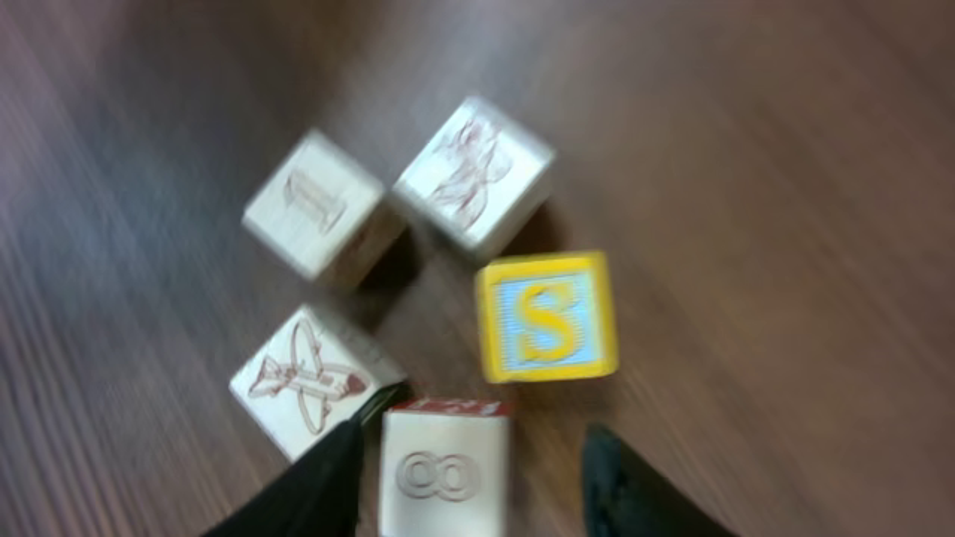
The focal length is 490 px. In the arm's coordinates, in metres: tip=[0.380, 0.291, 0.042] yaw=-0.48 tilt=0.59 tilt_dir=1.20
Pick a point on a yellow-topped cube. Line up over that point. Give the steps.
Yellow-topped cube: pixel (548, 337)
Spot straight below the gripper: (479, 425)
Error right in the image ~ 0.017 m
Error up in the image ~ 0.021 m
Image right, in the arm's axes = (cos(yaw), sin(yaw)) = (cos(-0.48), sin(-0.48)) = (0.887, -0.462)
Image up, in the arm's axes = (-sin(yaw), cos(yaw)) = (0.462, 0.887)
Move = error right * image right + error up * image up = 0.017 * (0.887, -0.462) + 0.021 * (0.462, 0.887) = (0.025, 0.011) m
New position = tip + move = (0.380, 0.291) + (0.025, 0.011) = (0.405, 0.302) m
Distance to move = sqrt(0.025**2 + 0.011**2) = 0.027 m
Already lined up (within 0.02 m)? 0.027 >= 0.02, so no
